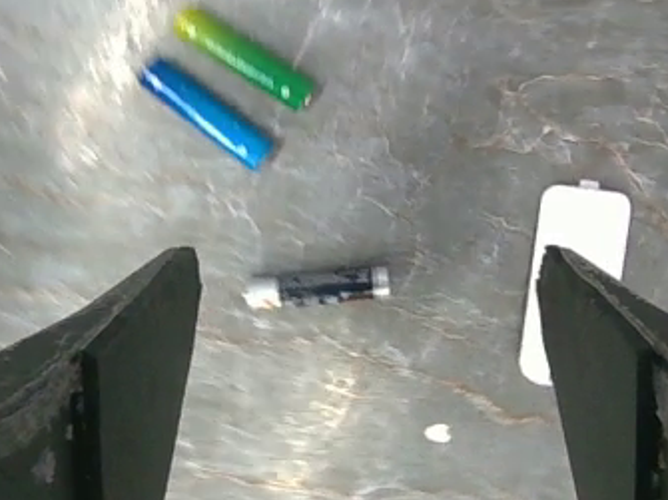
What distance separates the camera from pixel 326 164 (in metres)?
0.234

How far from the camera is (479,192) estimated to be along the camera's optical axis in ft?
0.767

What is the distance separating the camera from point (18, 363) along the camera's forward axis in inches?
3.78

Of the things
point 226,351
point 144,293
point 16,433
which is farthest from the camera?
point 226,351

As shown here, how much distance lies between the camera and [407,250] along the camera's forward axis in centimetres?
23.9

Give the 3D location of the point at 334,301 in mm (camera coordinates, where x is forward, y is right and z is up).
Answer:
(242, 0, -15)

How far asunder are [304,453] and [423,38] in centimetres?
13.5

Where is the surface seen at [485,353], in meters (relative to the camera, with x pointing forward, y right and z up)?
(0.246, 0.048, -0.032)

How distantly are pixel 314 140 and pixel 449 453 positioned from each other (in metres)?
0.109

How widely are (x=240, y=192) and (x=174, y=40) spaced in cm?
4.9

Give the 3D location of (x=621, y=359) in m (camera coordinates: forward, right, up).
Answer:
(0.101, 0.037, -0.014)

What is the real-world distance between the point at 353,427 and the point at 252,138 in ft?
0.321

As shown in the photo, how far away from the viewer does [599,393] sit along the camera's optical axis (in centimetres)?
11.0

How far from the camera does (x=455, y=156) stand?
0.759ft

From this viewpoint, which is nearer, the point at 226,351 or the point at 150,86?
the point at 150,86

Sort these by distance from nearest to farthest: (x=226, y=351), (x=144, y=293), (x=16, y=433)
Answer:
(x=16, y=433) < (x=144, y=293) < (x=226, y=351)

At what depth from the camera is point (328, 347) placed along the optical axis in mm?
248

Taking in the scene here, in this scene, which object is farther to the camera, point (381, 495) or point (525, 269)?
point (381, 495)

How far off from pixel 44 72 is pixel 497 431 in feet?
0.582

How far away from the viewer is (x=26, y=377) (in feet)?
0.297

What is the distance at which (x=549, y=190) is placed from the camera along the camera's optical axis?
0.758ft
